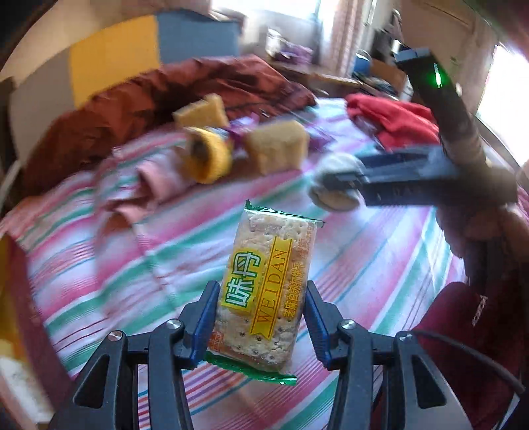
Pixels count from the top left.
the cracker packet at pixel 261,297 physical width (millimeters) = 46
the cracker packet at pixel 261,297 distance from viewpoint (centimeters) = 10.3
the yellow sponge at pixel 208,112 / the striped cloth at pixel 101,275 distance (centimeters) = 27.6
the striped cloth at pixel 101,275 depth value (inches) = 6.8
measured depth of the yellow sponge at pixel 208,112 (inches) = 10.9
